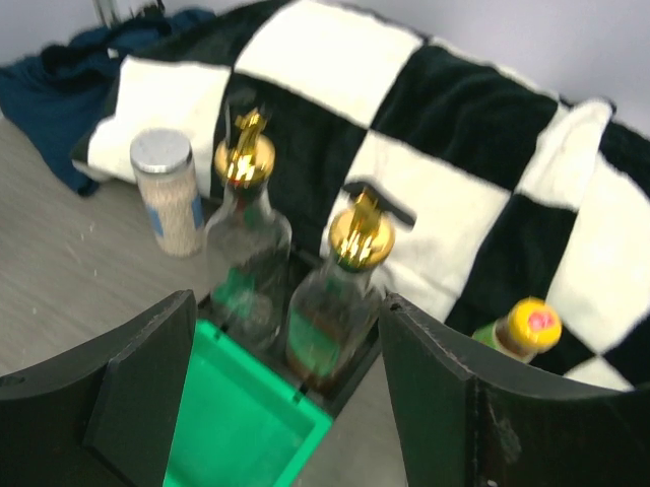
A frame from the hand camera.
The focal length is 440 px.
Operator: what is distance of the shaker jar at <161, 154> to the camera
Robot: 410 millimetres
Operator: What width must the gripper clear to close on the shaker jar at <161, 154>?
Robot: 54 millimetres
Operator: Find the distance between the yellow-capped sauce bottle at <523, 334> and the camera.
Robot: 292 millimetres
